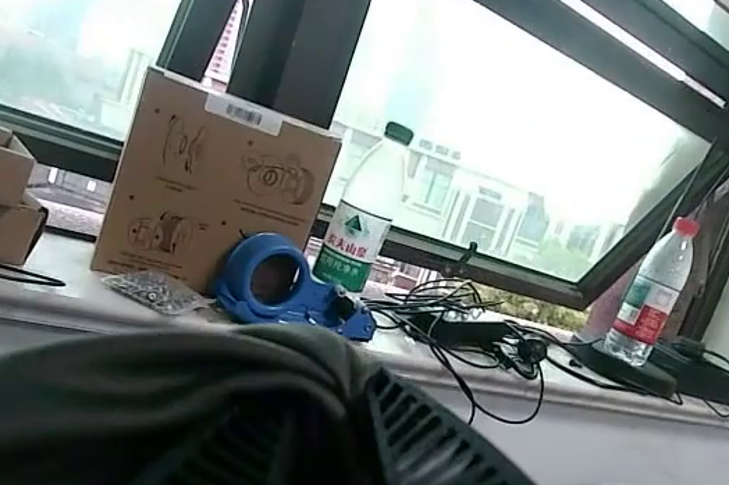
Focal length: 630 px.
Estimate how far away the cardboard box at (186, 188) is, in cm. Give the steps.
Physical size ≈ 18.8 cm
Endpoints: (119, 166), (309, 229)
Size in the image = sqrt((309 - 119)^2 + (229 - 166)^2) = 200 px
Depth = focal length * physical size / size in the image = 630 * 18.8 / 200 = 59.2 cm
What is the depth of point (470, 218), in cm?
96.7
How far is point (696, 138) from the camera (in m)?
1.09
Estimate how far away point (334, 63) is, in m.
0.71
